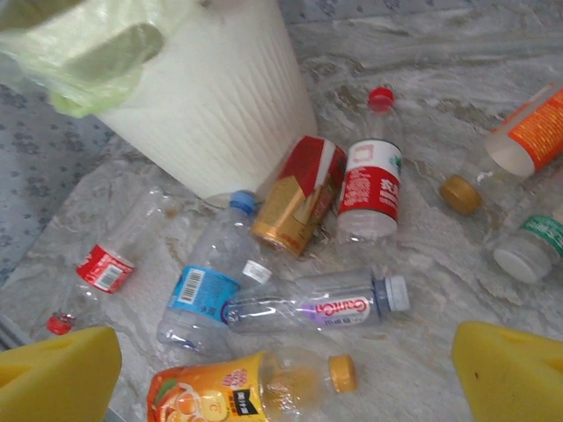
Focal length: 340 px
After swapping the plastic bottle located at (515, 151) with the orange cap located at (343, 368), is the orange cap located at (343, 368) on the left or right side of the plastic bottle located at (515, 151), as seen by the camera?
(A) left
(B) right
(B) right
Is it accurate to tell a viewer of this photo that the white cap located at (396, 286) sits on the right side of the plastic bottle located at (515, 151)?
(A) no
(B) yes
(A) no
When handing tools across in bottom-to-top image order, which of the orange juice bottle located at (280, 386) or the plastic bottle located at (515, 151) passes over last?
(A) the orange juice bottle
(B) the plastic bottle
(B) the plastic bottle
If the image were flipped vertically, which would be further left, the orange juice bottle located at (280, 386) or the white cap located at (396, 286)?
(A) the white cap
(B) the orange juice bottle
(B) the orange juice bottle
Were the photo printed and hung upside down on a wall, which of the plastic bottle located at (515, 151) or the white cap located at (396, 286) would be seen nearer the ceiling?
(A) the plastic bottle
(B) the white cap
(B) the white cap
